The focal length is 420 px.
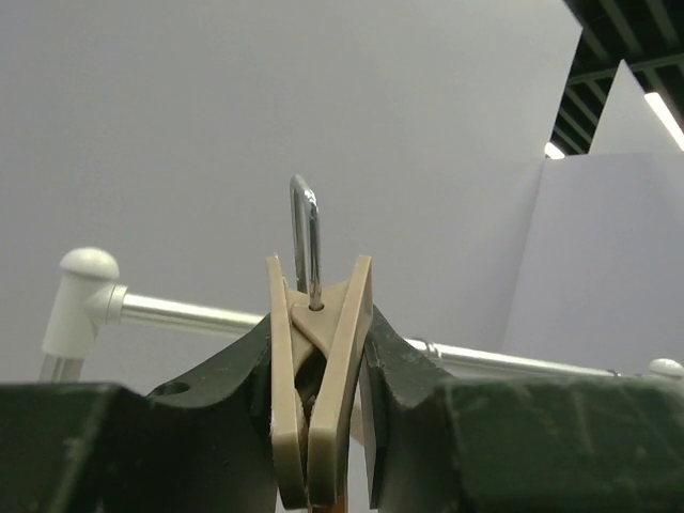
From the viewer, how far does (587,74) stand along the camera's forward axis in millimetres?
2405

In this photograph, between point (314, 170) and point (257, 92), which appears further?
point (314, 170)

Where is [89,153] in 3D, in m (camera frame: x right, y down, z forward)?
(-0.241, -0.103, 0.390)

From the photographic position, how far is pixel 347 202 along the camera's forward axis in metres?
0.583

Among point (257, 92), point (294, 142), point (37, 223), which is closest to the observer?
point (37, 223)

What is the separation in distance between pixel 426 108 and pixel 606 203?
0.384m

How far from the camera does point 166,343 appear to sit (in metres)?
0.455

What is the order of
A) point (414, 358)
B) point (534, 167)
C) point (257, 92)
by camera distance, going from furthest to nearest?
point (534, 167) → point (257, 92) → point (414, 358)

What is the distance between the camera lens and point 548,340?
77.2cm

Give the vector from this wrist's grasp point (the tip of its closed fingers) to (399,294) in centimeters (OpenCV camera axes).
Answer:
(9.2, 3.5, 51.8)

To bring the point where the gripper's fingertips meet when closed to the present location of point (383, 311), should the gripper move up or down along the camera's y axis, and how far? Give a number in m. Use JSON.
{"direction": "down", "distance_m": 0.060}

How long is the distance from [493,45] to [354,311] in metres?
0.750

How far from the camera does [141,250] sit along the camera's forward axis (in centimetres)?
43.5

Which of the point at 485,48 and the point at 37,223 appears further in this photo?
the point at 485,48

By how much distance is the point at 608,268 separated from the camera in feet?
2.356

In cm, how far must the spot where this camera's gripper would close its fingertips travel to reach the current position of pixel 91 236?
35.4

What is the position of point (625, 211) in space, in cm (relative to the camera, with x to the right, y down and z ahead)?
(48.6, -8.9, 71.8)

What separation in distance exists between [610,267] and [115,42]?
779mm

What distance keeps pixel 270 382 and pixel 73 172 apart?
39.9cm

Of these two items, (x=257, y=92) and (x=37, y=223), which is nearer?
(x=37, y=223)

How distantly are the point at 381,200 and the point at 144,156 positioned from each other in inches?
12.69

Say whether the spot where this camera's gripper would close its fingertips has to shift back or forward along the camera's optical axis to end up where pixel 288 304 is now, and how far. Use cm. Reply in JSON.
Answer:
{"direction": "back", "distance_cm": 3.0}

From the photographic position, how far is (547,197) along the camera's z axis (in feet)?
2.729

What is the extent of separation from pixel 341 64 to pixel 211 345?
38.4 centimetres

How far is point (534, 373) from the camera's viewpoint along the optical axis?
38.0 centimetres

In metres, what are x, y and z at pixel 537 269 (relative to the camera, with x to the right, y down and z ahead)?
(0.377, 0.014, 0.818)

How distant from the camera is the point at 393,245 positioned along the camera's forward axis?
647 mm
